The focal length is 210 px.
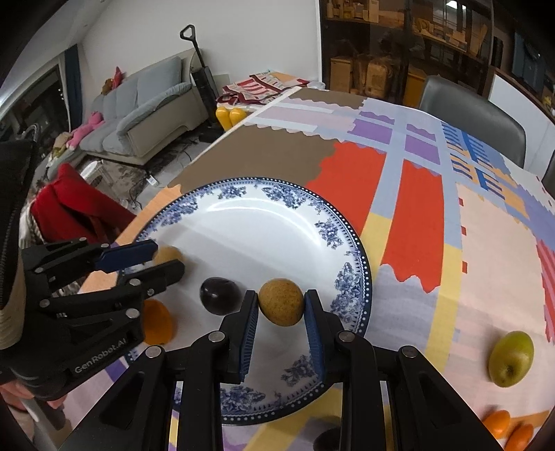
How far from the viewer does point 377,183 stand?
0.719ft

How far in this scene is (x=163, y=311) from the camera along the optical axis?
5.22 inches

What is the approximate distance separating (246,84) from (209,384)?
1492 mm

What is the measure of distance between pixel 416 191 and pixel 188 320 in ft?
0.87

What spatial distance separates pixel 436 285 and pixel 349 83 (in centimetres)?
119.8

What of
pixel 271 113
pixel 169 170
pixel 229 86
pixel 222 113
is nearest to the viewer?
pixel 271 113

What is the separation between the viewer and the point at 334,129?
295mm

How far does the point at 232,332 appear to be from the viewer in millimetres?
79

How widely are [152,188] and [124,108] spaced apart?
1589 millimetres

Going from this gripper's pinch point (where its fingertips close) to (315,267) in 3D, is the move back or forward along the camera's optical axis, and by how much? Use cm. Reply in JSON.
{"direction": "forward", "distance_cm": 3.4}

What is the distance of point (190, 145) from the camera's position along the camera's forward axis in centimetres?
174.5

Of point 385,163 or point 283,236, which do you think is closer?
point 283,236

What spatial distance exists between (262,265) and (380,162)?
0.20 meters

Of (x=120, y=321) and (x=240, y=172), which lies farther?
(x=240, y=172)

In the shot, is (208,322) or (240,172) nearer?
(208,322)

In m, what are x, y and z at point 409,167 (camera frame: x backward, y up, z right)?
(-0.234, 0.094, 0.169)

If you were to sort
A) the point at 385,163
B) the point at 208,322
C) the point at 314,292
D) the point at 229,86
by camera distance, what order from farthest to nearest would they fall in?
the point at 229,86
the point at 385,163
the point at 208,322
the point at 314,292

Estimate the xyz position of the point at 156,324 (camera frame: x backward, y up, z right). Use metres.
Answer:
(-0.123, -0.060, -0.087)

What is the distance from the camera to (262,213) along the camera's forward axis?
0.20 meters

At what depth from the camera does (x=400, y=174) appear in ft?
0.75

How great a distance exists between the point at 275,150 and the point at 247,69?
157.9 cm

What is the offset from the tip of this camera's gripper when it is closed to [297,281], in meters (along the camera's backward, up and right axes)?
(-0.030, 0.005, 0.011)

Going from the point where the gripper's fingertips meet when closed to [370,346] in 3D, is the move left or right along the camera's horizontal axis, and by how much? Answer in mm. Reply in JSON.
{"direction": "right", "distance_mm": 31}

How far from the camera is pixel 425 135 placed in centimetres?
29.0

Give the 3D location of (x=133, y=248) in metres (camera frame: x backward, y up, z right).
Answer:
(-0.140, -0.008, -0.117)

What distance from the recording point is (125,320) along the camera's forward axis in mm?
74

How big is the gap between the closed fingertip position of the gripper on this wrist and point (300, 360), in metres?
0.04
